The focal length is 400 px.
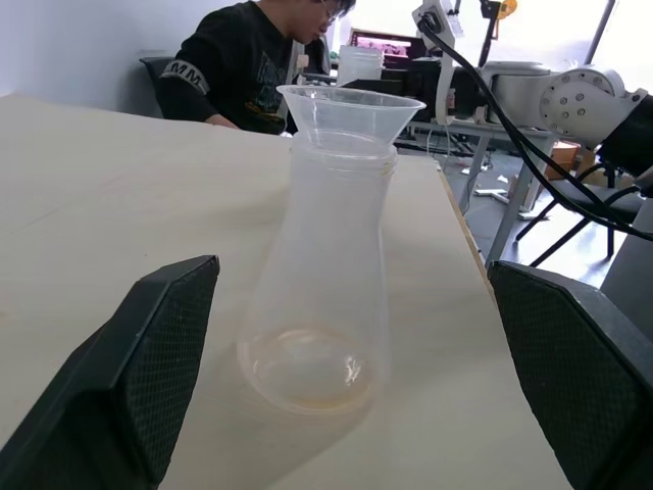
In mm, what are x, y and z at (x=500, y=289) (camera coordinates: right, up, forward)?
(43, -10, 96)

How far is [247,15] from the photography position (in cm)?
93.7

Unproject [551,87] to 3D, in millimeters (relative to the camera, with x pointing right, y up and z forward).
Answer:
(198, 136, 341)

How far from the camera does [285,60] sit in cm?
102.6

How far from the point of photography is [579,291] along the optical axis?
0.236ft

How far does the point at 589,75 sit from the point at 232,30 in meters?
0.813

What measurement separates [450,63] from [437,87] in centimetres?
2.2

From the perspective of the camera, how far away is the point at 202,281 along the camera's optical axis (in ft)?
0.296

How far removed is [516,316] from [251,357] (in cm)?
15.5

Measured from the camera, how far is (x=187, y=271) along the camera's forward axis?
0.276 feet

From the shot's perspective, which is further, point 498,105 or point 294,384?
point 498,105

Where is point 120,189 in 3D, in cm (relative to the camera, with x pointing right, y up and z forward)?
(-20.3, 5.8, 41.3)

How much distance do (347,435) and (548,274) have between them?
5.30 inches

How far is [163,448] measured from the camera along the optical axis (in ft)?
0.225

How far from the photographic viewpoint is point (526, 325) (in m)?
0.083

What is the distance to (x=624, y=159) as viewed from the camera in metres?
0.326

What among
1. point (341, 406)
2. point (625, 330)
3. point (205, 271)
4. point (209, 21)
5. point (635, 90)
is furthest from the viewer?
point (209, 21)

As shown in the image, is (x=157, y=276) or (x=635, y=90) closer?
(x=157, y=276)

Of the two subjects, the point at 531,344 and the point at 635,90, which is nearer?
the point at 531,344

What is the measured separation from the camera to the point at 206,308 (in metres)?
0.092

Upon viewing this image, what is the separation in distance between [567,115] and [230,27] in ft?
2.665

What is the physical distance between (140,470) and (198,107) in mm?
876

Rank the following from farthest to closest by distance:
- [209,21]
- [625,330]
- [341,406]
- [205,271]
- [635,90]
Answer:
[209,21]
[635,90]
[341,406]
[205,271]
[625,330]
